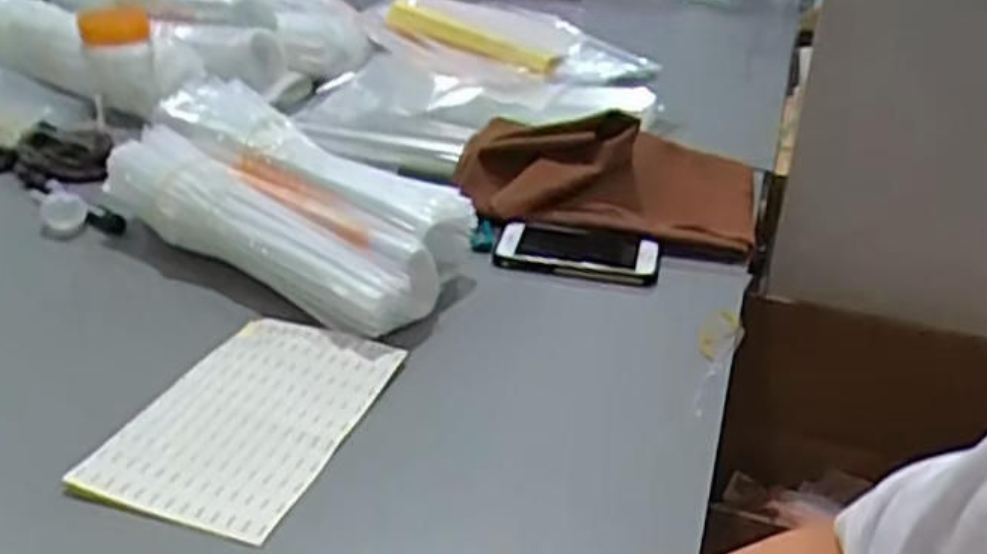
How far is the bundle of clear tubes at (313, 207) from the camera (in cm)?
75.5
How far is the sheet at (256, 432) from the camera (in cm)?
61.6
